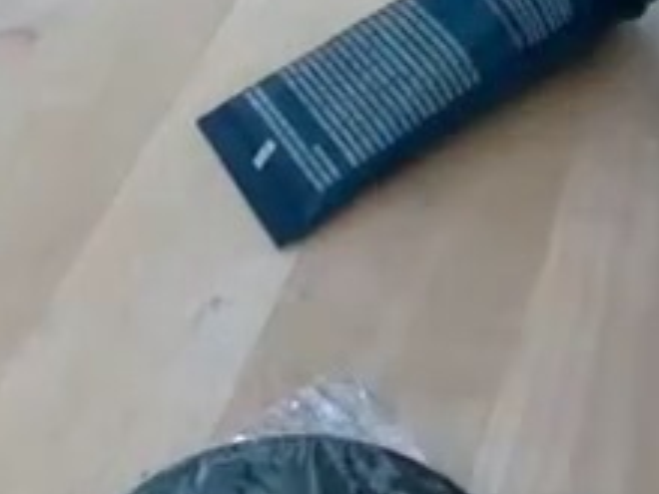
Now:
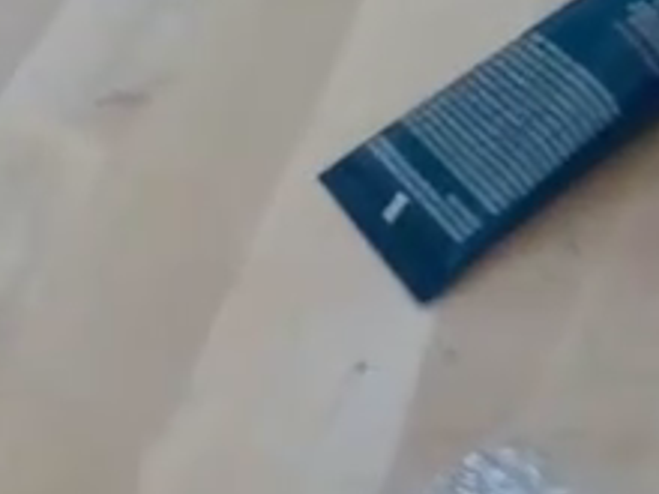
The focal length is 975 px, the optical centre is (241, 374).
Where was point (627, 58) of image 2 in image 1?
[492, 28]
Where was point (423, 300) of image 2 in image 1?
[281, 244]
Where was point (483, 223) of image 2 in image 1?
[343, 174]
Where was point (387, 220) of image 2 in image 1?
[256, 165]
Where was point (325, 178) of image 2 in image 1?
[202, 122]
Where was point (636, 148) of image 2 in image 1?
[497, 117]
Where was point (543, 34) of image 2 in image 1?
out of view
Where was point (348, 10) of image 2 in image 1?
out of view
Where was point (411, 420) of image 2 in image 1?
[256, 355]
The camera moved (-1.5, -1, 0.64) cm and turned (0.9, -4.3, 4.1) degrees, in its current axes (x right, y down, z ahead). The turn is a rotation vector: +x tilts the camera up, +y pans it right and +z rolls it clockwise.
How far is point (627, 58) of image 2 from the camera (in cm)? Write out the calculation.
In image 1: (492, 28)
Lens distortion: small
Without the rotation = (492, 28) rotated by (-0.9, 4.3, -4.1) degrees = (544, 18)
Shift in x = 544 − 627 = -83 px
Pixels from centre = 544 − 241 = 303 px
Depth = (focal length × move right − pixels from centre × move ahead) ÷ shift = (975 × (-1.5) − 303 × 0.64) ÷ (-83) = (-1462.5 − 193.92) ÷ (-83) = -1656.42 ÷ (-83) = 20.0 cm
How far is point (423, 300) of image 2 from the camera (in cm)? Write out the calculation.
In image 1: (281, 244)
Lens distortion: small
Without the rotation = (281, 244) rotated by (-0.9, 4.3, -4.1) degrees = (346, 254)
Shift in x = 346 − 423 = -77 px
Pixels from centre = 346 − 241 = 105 px
Depth = (focal length × move right − pixels from centre × move ahead) ÷ shift = (975 × (-1.5) − 105 × 0.64) ÷ (-77) = (-1462.5 − 67.2) ÷ (-77) = -1529.7 ÷ (-77) = 19.9 cm
